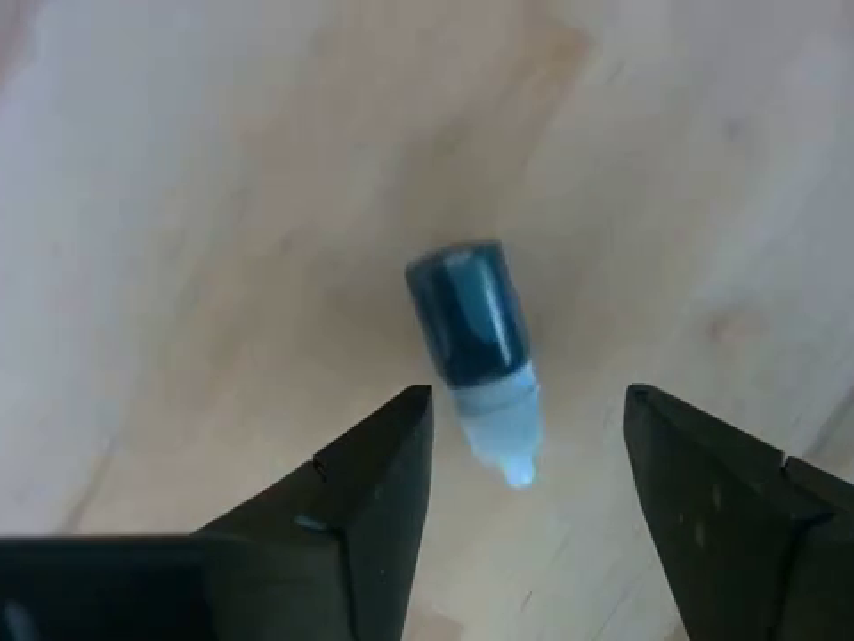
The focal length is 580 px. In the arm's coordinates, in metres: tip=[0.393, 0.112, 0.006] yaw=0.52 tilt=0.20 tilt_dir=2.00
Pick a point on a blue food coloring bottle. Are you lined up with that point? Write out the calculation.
Blue food coloring bottle: at (475, 339)
Spot straight below the gripper: (538, 404)
Offset right in the picture ≈ -0.013 m
Offset up in the picture ≈ 0.014 m
Picture right, in the arm's axes = (cos(yaw), sin(yaw)) = (cos(0.52), sin(0.52)) = (0.868, 0.497)
Picture up, in the arm's axes = (-sin(yaw), cos(yaw)) = (-0.497, 0.868)
Move = offset right * picture right + offset up * picture up = -0.013 * (0.868, 0.497) + 0.014 * (-0.497, 0.868) = (-0.018, 0.006) m
Target = tip + move = (0.393, 0.112) + (-0.018, 0.006) = (0.375, 0.118) m
Length of the move = sqrt((-0.018)^2 + 0.006^2) = 0.019 m
Lined up (within 0.02 m)? 0.019 < 0.02, so yes
